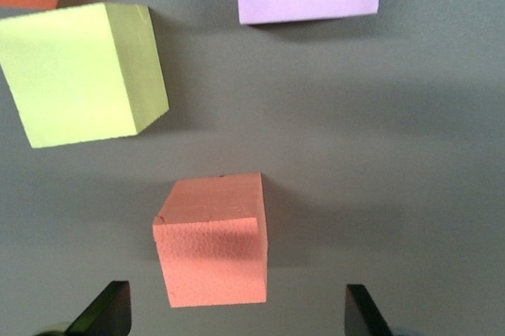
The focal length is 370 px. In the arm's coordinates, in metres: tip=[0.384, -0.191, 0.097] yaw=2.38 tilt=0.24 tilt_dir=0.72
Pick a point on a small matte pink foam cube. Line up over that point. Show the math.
Small matte pink foam cube: pixel (211, 221)
Going straight down, the gripper lands at: (244, 249)
Offset right in the picture ≈ -0.018 m
Offset up in the picture ≈ 0.019 m
Picture right, in the arm's axes = (cos(yaw), sin(yaw)) = (cos(2.38), sin(2.38)) = (-0.724, 0.690)
Picture up, in the arm's axes = (-sin(yaw), cos(yaw)) = (-0.690, -0.724)
Move = offset right · picture right + offset up · picture up = -0.018 · (-0.724, 0.690) + 0.019 · (-0.690, -0.724) = (0.000, -0.026) m
Goal = tip + move = (0.384, -0.191) + (0.000, -0.026) = (0.384, -0.217) m
Length of the move = √(0.000² + (-0.026)²) = 0.026 m
Already lined up (within 0.02 m)? 0.026 ≥ 0.02, so no
